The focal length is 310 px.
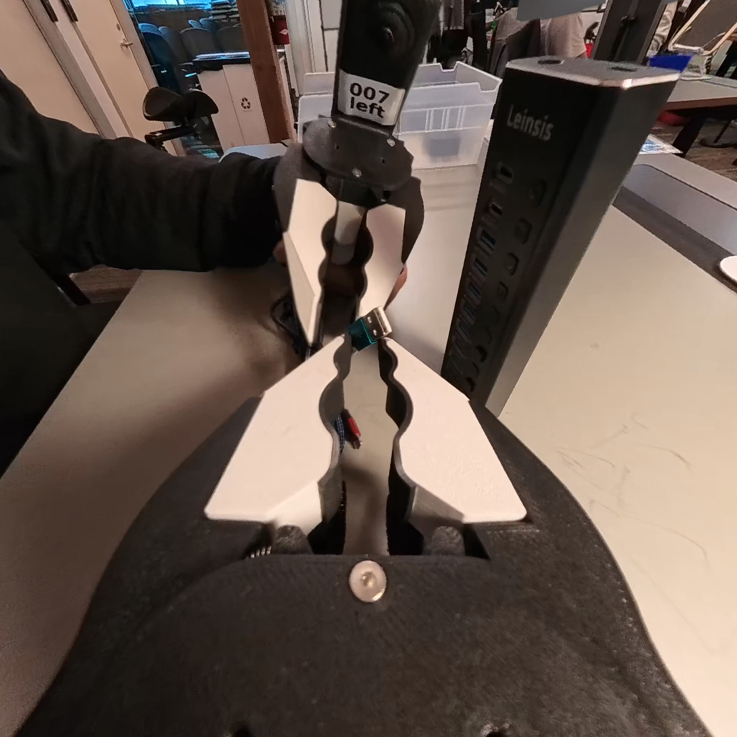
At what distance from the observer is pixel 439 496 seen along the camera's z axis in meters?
0.068

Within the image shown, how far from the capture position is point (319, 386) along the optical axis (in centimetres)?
10.2

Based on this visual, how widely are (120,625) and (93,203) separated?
398mm

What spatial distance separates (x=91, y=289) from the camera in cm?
173.6

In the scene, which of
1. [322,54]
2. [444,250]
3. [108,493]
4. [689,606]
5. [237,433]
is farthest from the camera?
[322,54]

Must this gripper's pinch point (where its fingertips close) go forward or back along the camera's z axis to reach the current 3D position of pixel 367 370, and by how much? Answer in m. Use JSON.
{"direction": "forward", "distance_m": 0.081}

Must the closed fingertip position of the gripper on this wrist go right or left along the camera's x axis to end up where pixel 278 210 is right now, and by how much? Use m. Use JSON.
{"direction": "left", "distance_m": 0.050}

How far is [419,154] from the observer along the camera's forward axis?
48.3 cm

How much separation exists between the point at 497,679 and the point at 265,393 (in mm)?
82

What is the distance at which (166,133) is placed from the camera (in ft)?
1.666

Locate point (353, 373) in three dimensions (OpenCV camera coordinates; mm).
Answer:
(-11, 4, 234)

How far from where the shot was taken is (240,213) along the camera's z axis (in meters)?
0.299

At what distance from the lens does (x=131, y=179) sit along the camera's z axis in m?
0.299

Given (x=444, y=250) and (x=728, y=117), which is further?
(x=728, y=117)

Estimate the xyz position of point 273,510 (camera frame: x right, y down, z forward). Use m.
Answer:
(-0.020, 0.030, 0.065)

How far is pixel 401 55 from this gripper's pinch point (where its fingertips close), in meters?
0.151

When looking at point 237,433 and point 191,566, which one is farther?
point 237,433

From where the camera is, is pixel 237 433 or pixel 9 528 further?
pixel 9 528

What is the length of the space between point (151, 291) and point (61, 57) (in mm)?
3219

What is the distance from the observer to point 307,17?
4.221 meters

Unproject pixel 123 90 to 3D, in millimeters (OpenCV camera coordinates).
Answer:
(-2064, -2339, 2604)

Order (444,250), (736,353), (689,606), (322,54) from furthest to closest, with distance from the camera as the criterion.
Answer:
(322,54) → (444,250) → (736,353) → (689,606)

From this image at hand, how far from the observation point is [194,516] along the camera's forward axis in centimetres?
6.4

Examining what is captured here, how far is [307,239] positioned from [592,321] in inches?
9.43

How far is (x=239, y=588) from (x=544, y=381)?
0.227 m

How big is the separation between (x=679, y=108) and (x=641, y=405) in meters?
2.306

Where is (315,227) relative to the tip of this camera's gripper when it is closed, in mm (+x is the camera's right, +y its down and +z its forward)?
(-29, -67, 22)
